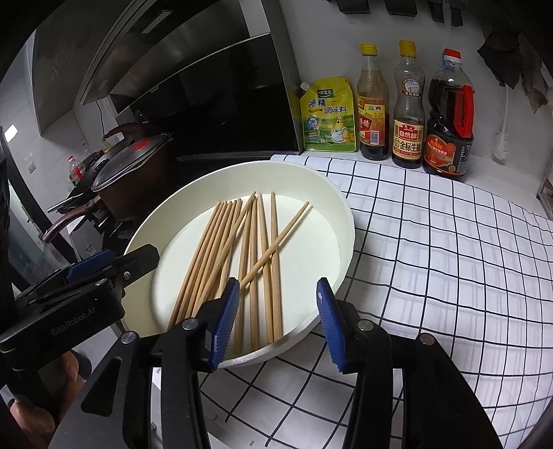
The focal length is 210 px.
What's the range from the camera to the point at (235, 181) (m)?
0.336
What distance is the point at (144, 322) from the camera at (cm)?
20.0
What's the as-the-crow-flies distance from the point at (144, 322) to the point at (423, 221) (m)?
0.398
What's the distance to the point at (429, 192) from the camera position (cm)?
28.7
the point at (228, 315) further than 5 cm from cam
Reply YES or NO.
YES
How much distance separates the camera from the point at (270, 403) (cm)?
15.4
